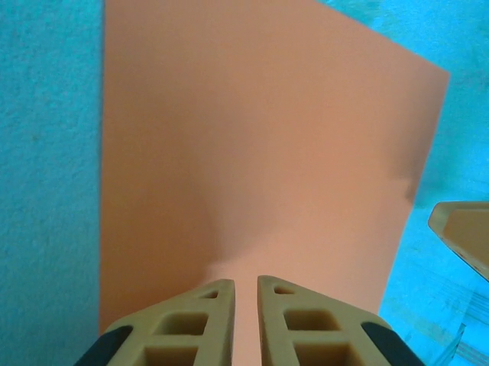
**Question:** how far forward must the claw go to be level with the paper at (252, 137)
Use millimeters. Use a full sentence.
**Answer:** The approach-axis offset between the TCP and the paper at (252, 137) is 22 mm.

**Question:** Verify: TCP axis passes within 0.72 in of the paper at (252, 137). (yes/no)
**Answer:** no

